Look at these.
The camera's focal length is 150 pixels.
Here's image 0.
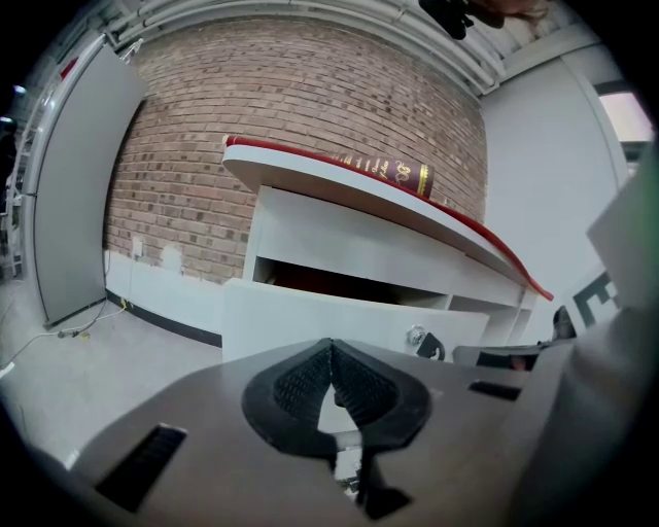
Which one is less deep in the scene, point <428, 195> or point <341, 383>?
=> Going with point <341, 383>.
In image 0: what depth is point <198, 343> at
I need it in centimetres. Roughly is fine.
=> 66 cm.
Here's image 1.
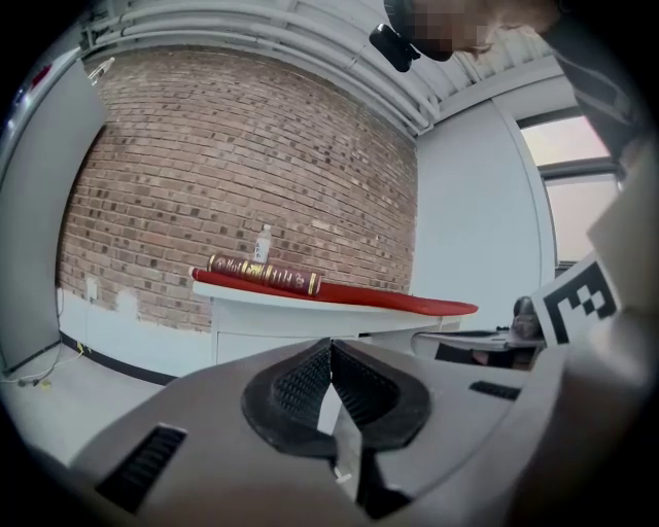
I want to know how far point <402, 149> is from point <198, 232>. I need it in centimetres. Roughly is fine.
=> I get 195 cm.
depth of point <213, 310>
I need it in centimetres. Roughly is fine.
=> 23 cm or so.
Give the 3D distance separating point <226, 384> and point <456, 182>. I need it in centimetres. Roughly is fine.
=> Roughly 183 cm.
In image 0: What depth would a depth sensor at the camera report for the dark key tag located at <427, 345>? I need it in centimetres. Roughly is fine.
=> Around 12 cm.
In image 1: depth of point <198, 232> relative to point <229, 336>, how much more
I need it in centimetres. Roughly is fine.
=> About 40 cm.
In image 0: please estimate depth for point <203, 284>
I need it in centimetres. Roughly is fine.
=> Close to 68 cm.
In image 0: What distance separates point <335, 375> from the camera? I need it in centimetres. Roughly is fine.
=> About 10 cm.
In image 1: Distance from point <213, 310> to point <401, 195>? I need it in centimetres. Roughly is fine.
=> Straight line: 159 cm.
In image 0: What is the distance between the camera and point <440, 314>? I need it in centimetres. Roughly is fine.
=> The depth is 13 cm.
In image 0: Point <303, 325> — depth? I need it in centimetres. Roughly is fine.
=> Close to 11 cm.
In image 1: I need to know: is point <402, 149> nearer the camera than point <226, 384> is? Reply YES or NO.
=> NO
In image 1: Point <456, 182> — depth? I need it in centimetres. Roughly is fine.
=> Its depth is about 111 cm.
